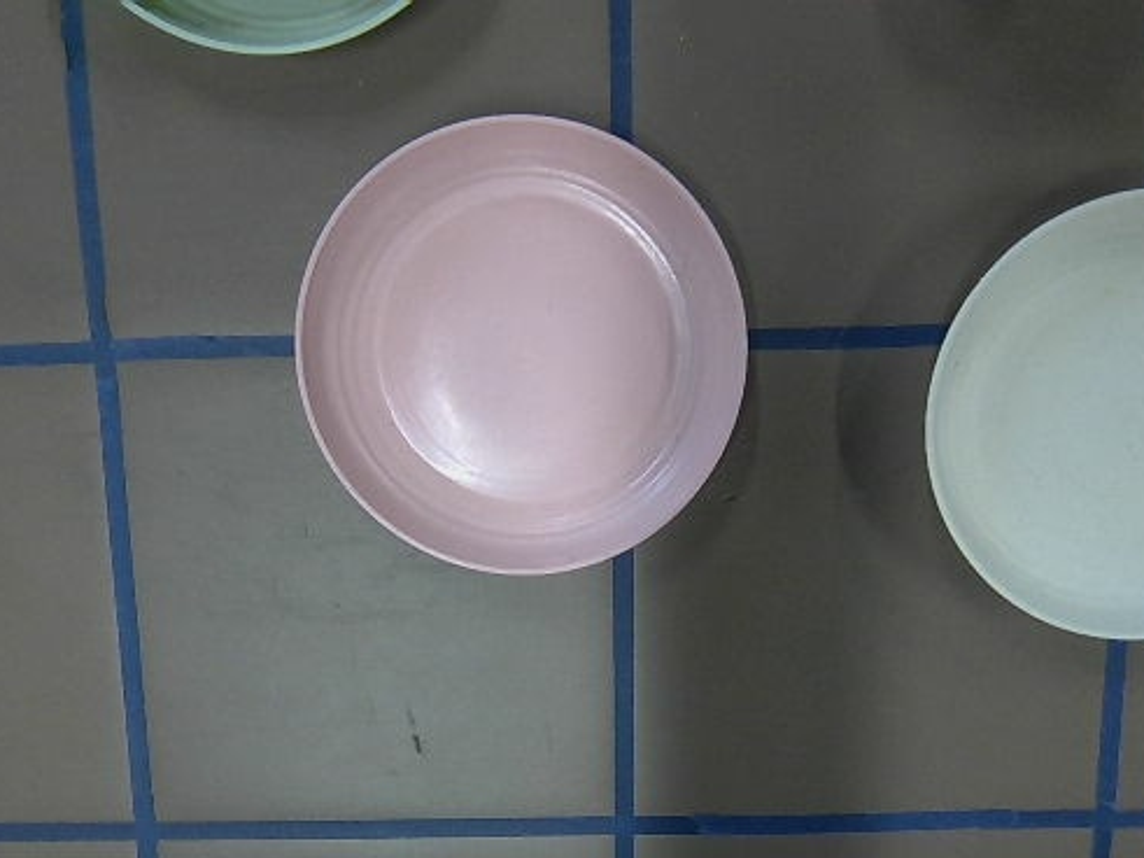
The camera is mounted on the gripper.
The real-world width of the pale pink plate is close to 8.1 inches.
